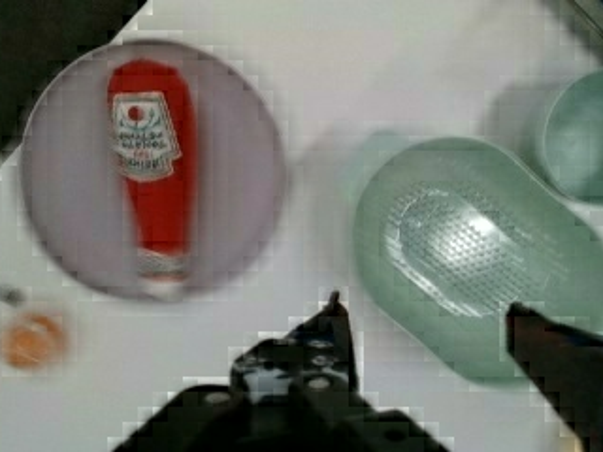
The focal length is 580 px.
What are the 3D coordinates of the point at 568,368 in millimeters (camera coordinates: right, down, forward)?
(67, 36, 144)

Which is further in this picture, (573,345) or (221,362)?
(221,362)

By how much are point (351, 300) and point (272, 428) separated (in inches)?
18.92

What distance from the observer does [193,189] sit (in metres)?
0.554

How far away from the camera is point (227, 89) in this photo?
0.570 meters

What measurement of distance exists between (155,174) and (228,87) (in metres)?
0.113

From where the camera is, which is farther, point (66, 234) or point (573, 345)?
point (66, 234)

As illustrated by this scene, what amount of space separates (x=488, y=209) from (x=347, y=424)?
1.662ft

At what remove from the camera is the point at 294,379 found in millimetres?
113

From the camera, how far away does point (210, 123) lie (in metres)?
0.565

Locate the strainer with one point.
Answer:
(481, 253)

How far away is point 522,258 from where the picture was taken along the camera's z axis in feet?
1.851

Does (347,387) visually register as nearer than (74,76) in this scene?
Yes

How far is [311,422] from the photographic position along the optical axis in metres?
0.098

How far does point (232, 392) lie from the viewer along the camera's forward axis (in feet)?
0.352

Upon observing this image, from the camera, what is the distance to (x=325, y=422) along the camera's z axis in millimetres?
93

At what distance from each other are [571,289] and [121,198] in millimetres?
439

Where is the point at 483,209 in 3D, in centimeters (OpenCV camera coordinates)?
(17.7, -1.6, 56.2)
